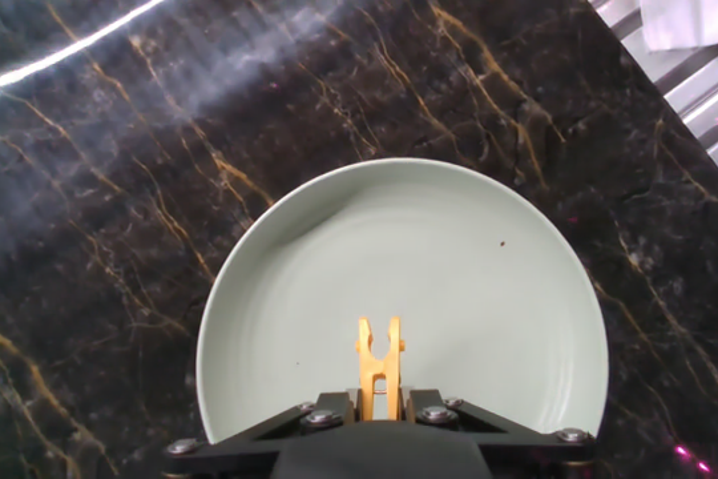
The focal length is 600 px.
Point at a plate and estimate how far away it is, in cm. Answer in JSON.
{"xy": [402, 238], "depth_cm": 31.8}
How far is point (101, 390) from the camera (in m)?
0.309
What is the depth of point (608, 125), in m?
0.335
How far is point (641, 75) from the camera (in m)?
0.339
